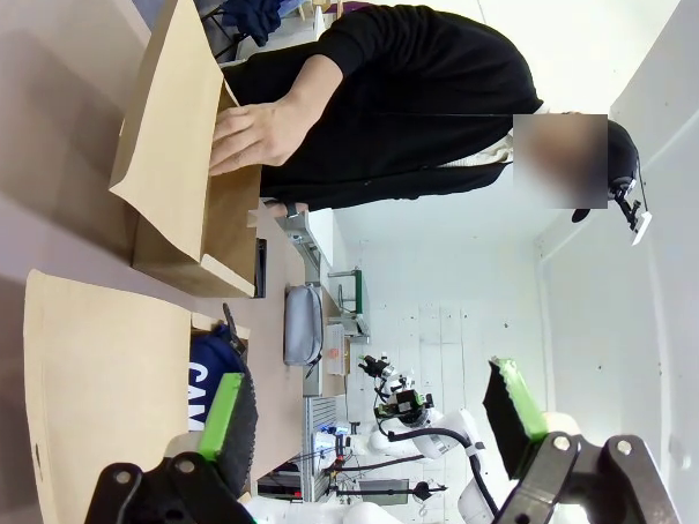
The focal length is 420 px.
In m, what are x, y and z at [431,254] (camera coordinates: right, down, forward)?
(0.839, -0.078, 4.237)

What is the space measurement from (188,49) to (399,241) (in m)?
4.088

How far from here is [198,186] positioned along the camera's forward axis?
1.334 ft

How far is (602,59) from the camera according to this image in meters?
2.109

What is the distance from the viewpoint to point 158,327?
0.333 metres

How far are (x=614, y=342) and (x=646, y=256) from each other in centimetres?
67.8

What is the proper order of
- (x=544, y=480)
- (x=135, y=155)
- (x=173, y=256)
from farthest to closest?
(x=173, y=256)
(x=135, y=155)
(x=544, y=480)

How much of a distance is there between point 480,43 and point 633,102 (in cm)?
227.5

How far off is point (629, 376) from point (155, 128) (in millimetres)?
2869

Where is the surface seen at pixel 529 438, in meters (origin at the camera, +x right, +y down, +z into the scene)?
(0.048, 0.046, 0.097)

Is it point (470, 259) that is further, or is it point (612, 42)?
point (470, 259)

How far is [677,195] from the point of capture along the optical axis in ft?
5.855

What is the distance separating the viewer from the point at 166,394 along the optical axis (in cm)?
33.1

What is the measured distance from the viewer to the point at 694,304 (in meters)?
1.630

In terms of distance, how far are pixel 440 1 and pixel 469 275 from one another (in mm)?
2603

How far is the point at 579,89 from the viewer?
240.4 cm

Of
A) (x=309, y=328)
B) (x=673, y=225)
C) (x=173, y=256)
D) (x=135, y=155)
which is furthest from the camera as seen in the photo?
(x=673, y=225)

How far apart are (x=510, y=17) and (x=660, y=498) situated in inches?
106.43

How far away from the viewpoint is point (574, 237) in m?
3.147

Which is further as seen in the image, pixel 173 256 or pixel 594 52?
pixel 594 52

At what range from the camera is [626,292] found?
91.69 inches

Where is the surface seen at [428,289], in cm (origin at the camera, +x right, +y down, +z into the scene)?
(78.3, 26.9, 412.2)

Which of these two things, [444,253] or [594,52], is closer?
[594,52]
